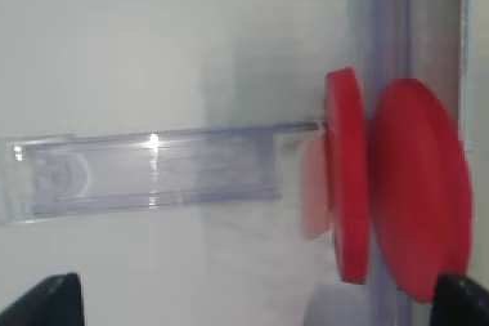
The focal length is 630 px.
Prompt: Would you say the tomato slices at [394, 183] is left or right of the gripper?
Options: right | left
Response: right

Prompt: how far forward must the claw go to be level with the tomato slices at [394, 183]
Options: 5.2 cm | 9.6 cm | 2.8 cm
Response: 9.6 cm

